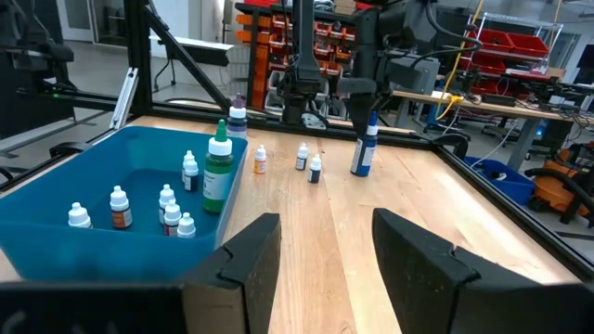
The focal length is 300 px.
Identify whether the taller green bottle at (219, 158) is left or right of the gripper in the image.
left
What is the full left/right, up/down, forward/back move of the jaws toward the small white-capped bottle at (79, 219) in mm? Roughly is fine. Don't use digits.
left: two hundred ten millimetres; down: eighty-three millimetres; forward: one hundred forty-one millimetres
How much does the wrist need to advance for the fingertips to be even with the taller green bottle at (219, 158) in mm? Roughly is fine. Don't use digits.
two hundred thirty-one millimetres
